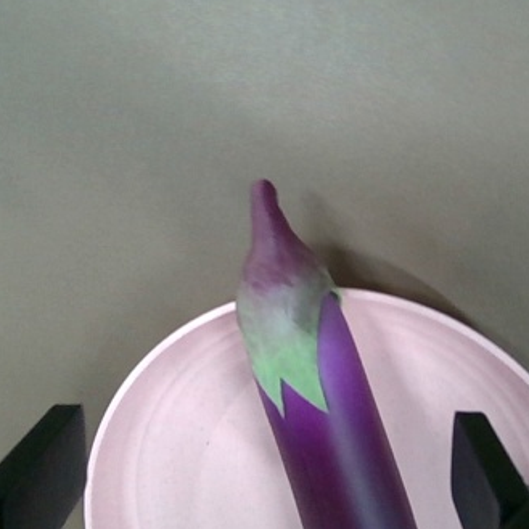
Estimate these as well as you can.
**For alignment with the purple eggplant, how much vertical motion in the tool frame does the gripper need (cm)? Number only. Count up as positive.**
+1.1

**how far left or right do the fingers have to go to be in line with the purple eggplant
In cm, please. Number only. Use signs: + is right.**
+1.0

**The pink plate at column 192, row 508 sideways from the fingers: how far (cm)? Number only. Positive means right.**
-4.0

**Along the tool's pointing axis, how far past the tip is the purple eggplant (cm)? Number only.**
2.5

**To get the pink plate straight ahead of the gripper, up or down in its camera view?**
down

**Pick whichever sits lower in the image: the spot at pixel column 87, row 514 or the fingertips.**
the spot at pixel column 87, row 514

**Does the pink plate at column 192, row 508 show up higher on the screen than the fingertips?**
no

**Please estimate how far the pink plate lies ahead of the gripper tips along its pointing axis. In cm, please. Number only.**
9.6

